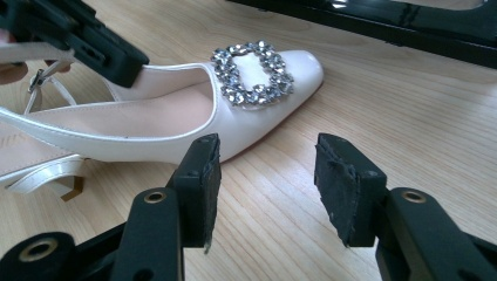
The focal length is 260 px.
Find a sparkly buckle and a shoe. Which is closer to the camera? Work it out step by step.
Sparkly buckle: at (264, 95), depth ~ 14.7 cm
Shoe: at (186, 102), depth ~ 18.2 cm
Depths: 14.7 < 18.2
Closer to the camera: sparkly buckle
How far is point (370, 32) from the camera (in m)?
0.19
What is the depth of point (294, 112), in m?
0.18
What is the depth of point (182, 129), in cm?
17.5
